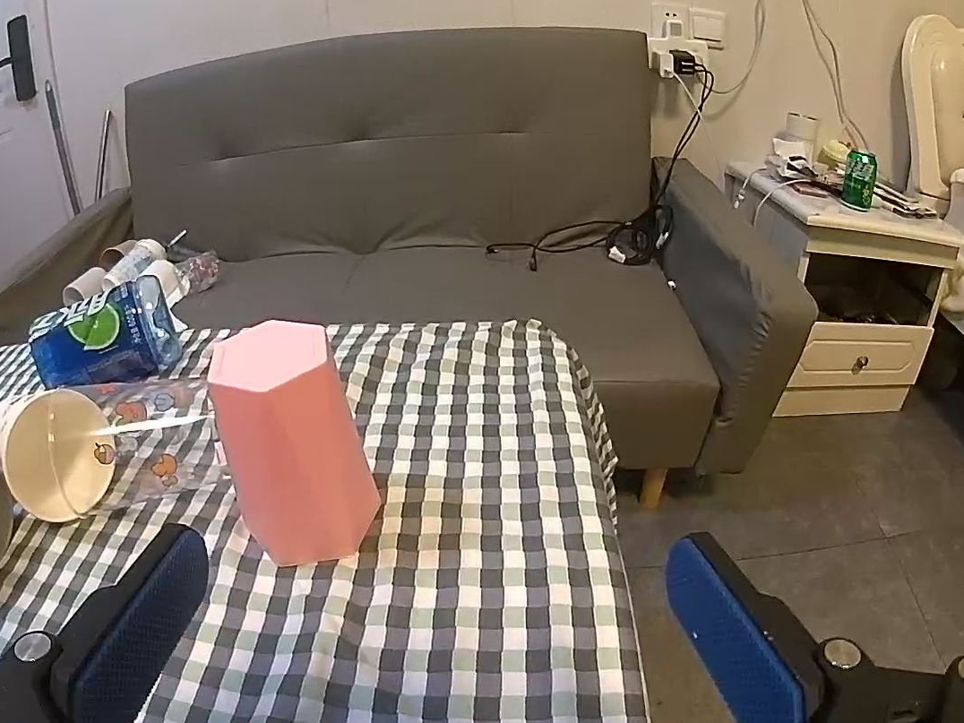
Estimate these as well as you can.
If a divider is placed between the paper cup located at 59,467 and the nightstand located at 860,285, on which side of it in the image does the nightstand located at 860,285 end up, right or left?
right
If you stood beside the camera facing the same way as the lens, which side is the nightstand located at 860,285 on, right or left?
right
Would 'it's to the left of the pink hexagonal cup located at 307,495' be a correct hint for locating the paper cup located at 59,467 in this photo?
yes
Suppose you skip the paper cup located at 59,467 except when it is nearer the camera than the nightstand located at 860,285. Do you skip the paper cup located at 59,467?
no
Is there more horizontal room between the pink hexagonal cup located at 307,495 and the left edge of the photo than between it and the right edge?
no
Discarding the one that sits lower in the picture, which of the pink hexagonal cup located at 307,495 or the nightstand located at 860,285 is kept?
the nightstand
